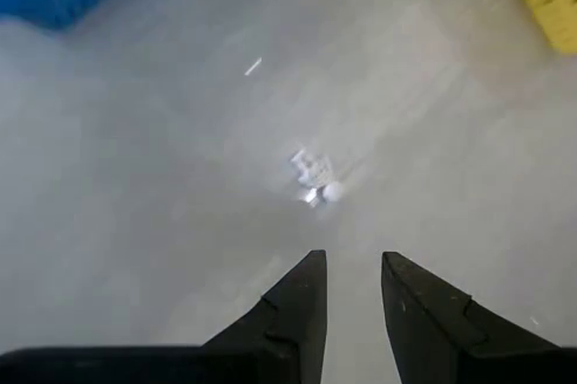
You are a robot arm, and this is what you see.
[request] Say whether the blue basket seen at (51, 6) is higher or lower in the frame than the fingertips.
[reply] higher
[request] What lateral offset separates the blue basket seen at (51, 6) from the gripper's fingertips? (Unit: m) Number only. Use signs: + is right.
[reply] -0.117
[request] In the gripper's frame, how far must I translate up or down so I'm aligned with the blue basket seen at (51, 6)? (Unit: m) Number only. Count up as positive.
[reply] 0.078
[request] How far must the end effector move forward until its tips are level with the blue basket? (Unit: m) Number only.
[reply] 0.069
